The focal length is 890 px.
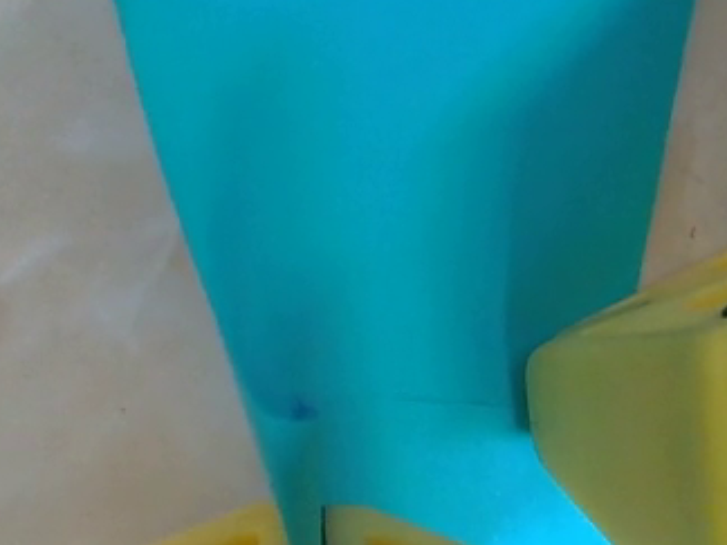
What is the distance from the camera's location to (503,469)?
0.116 meters

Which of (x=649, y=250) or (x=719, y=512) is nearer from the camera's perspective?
(x=719, y=512)

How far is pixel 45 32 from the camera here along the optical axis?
0.098 m

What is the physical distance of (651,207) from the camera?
118mm

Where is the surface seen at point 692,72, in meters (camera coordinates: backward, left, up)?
(-0.117, -0.043, 0.026)

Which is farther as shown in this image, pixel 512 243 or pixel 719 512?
pixel 512 243

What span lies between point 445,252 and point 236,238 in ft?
0.086

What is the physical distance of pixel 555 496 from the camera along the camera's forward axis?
118 millimetres

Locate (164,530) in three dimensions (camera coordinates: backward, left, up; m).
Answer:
(-0.108, 0.024, -0.032)

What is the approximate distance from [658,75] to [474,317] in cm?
4.0

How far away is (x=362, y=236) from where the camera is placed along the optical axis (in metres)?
0.109

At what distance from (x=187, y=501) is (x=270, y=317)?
0.025 meters

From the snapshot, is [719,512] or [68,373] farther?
[68,373]

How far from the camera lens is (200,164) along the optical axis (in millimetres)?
104

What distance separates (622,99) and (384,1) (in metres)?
0.034

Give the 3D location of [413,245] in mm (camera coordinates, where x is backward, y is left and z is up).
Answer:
(-110, -6, 3)

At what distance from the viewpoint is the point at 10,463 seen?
10.3 cm

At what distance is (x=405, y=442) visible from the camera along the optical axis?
113 millimetres

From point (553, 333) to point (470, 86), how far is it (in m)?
0.033

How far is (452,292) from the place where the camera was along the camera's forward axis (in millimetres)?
112

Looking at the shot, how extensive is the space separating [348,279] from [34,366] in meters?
0.039
